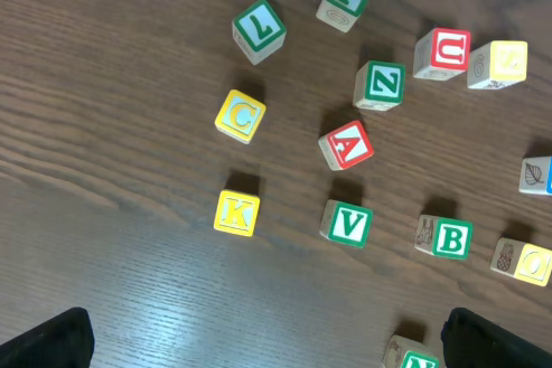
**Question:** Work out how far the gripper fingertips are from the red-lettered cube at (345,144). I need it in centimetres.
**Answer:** approximately 20.5 centimeters

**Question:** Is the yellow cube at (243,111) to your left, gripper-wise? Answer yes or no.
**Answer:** yes

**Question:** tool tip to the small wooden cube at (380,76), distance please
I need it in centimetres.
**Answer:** approximately 23.7 centimeters

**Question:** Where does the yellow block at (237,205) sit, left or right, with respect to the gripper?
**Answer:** left

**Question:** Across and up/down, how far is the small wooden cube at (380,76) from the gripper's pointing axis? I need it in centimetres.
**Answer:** 8.7 centimeters to the right; 3.7 centimeters up

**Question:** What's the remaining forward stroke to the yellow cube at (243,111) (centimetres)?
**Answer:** approximately 20.0 centimeters

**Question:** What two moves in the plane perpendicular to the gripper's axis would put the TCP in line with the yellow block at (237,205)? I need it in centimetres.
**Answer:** 2.0 centimeters to the left; 5.0 centimeters down

